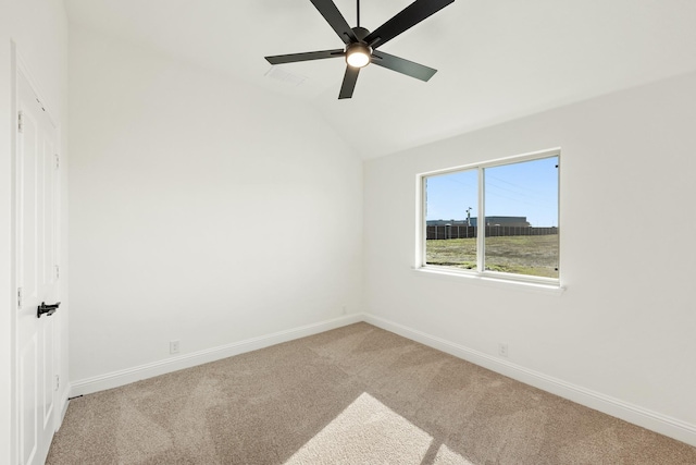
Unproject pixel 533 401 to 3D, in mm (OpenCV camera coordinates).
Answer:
(1548, 1407, 2518)

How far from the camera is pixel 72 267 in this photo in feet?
8.38

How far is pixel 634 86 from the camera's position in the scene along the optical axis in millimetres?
2234

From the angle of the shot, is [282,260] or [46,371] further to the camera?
[282,260]

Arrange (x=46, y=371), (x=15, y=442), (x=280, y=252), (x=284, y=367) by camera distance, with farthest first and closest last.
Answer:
(x=280, y=252) > (x=284, y=367) > (x=46, y=371) > (x=15, y=442)

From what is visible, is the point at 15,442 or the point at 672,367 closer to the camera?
the point at 15,442

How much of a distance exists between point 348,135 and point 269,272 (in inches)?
86.5

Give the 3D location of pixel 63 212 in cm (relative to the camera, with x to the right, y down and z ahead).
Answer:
(-224, -15, 238)

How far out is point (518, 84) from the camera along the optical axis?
2590 mm

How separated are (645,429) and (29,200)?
4187mm

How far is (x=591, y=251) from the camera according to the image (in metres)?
2.47

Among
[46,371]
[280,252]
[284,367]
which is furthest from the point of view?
[280,252]

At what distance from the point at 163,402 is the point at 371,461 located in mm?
1784

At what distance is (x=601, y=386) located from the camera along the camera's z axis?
2.39m

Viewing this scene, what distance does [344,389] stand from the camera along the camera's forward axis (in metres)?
2.73

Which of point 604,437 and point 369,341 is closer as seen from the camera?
point 604,437

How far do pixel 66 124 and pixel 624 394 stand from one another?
4.91 meters

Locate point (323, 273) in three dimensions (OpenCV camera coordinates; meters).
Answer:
(-0.34, 0.58, 4.21)

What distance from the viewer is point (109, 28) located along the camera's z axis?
8.60ft

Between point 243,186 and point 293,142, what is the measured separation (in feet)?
2.99

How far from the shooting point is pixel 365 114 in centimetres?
377

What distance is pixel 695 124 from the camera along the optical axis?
201 cm

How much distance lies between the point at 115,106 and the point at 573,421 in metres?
4.59
